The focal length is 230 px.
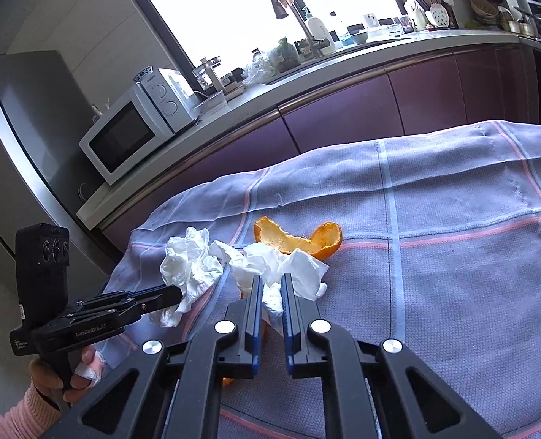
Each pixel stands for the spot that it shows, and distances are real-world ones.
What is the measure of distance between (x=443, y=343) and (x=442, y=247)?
0.073 metres

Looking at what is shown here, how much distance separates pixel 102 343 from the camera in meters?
0.236

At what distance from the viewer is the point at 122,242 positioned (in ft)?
2.387

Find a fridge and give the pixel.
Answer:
[21,114]

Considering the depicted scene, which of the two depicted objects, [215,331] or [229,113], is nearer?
[215,331]

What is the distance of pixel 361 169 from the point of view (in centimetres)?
23.5

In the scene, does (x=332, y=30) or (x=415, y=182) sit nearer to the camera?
(x=415, y=182)

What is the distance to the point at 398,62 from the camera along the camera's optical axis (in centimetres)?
49.2

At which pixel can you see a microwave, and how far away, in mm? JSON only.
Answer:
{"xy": [127, 137], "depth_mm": 714}

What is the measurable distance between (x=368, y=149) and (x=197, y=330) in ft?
0.880

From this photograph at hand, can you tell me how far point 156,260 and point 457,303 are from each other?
340 millimetres

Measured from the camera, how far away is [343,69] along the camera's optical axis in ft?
1.655

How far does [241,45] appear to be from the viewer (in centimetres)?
96.2

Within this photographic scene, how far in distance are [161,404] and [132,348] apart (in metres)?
0.212

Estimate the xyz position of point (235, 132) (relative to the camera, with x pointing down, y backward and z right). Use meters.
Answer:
(-0.229, -0.580, -0.090)

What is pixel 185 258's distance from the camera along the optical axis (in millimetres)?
217

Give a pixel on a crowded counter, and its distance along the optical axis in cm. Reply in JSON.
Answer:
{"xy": [382, 50], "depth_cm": 47.1}

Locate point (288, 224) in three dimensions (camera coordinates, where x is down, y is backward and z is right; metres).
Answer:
(0.005, -0.245, 0.019)

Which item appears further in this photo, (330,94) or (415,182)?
(330,94)

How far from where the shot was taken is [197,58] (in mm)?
975

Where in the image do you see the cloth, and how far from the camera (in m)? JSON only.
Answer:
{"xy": [458, 247], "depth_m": 0.130}

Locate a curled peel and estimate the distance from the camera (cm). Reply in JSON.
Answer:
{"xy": [299, 239], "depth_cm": 20.5}
